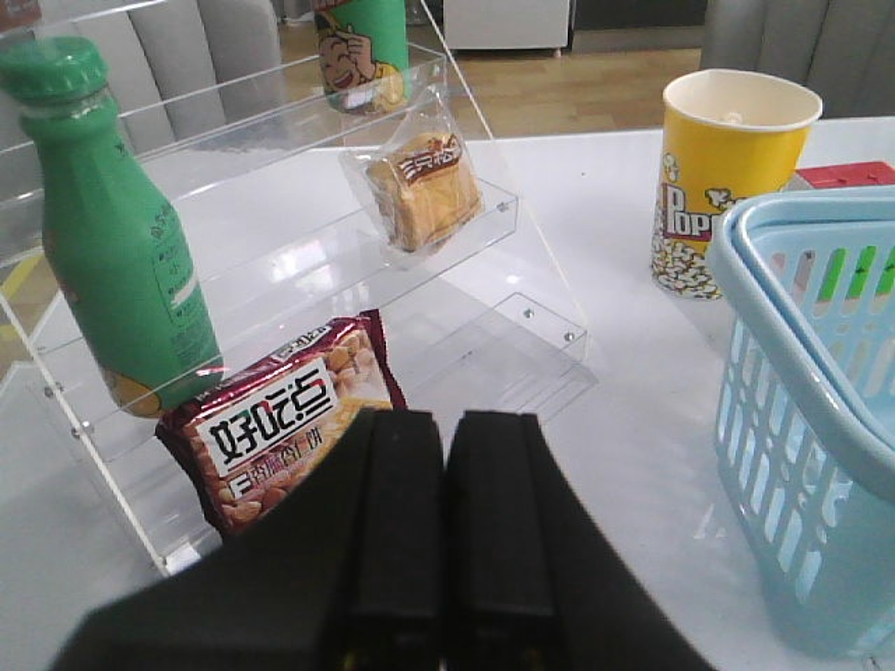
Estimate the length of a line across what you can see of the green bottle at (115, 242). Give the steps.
Actual span ≈ 19.3 cm
Edges: (23, 43), (187, 398)
Apparent span = √((187 − 23)² + (398 − 43)²) = 391 px
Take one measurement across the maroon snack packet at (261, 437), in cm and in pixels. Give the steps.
Actual span ≈ 13.2 cm
Edges: (191, 480), (386, 362)
Apparent span = √((386 − 191)² + (480 − 362)²) = 228 px
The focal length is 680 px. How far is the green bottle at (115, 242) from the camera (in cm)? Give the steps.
Distance from the camera = focal length × actual span ÷ apparent span = 680 × 19.3 ÷ 391 = 33.6 cm
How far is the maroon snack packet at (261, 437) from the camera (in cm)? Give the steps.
Distance from the camera = focal length × actual span ÷ apparent span = 680 × 13.2 ÷ 228 = 39.4 cm
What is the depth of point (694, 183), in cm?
56.3
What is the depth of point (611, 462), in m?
0.494
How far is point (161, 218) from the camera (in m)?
0.347
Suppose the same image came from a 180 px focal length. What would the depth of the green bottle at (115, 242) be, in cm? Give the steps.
Distance from the camera = focal length × actual span ÷ apparent span = 180 × 19.3 ÷ 391 = 8.9 cm
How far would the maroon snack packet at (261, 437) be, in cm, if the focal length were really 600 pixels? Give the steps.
Distance from the camera = focal length × actual span ÷ apparent span = 600 × 13.2 ÷ 228 = 34.7 cm
